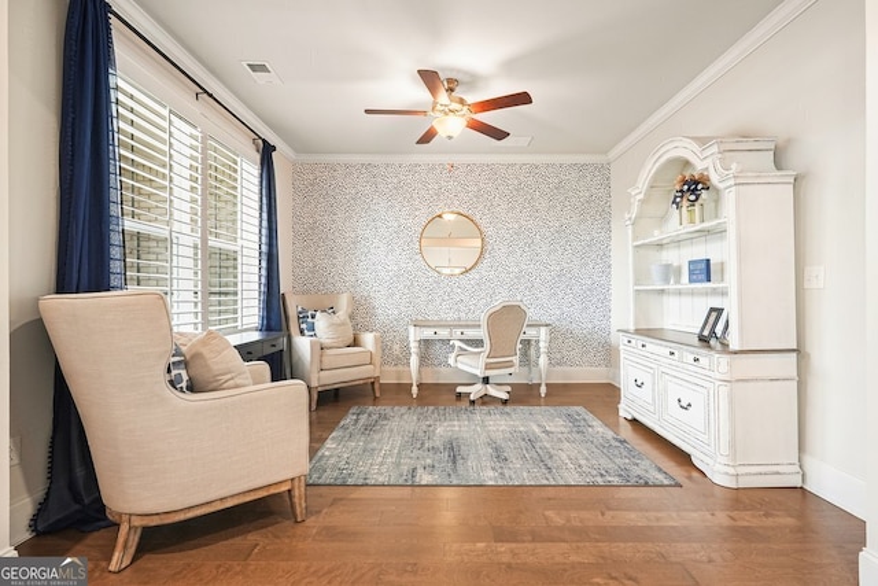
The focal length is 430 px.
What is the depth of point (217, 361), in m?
1.983
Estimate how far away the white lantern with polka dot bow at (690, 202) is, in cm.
310.9
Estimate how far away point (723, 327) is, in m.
2.896
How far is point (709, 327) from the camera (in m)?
2.988
